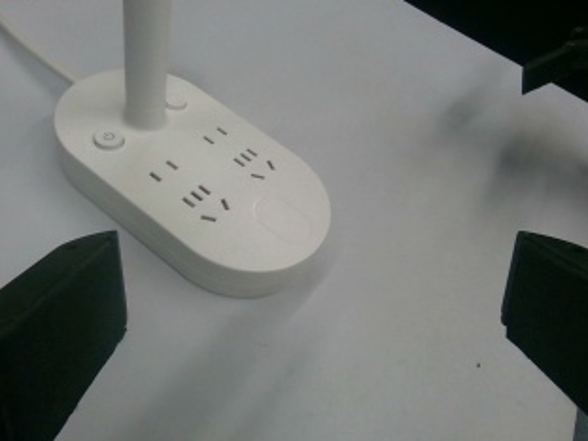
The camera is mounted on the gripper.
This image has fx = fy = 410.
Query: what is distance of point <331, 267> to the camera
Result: 255 mm
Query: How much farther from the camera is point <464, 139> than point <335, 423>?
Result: 186 mm
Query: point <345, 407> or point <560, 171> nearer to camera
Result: Point <345, 407>
